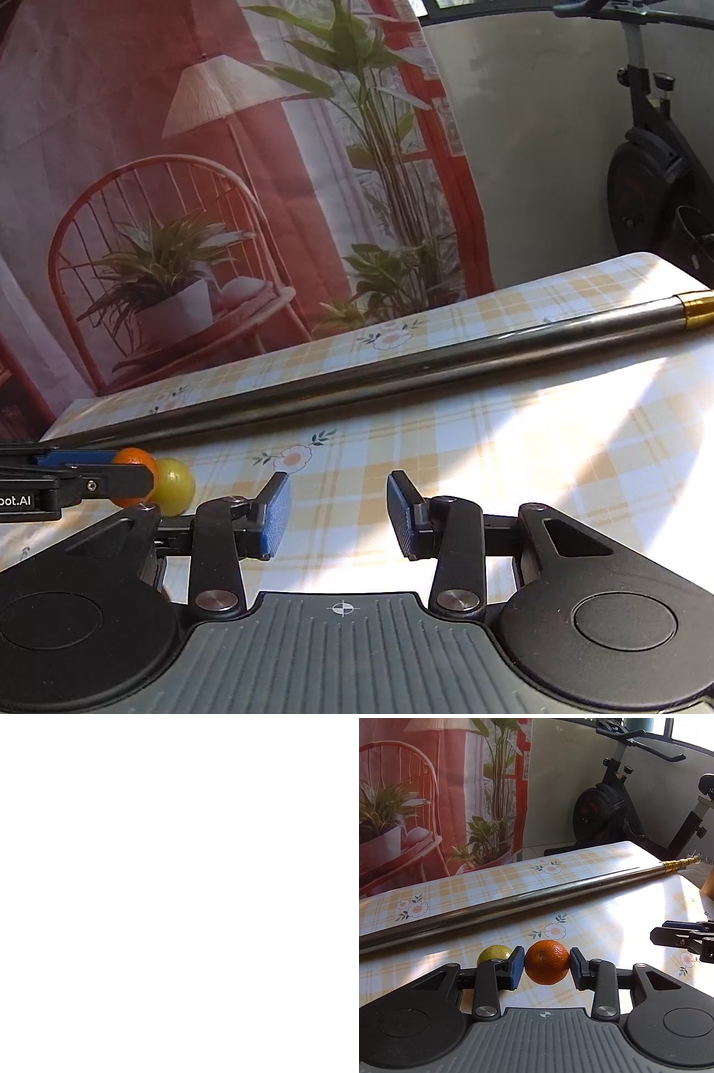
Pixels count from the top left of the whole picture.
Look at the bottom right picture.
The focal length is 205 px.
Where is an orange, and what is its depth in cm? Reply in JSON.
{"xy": [546, 962], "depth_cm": 13.4}
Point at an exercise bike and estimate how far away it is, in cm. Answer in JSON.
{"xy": [618, 811], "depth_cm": 99.7}
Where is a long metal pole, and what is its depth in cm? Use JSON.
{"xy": [508, 901], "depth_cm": 28.6}
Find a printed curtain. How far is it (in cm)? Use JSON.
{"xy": [426, 786], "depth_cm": 44.1}
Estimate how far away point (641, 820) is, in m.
1.112
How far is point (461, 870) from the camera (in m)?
0.746
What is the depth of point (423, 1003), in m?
0.056
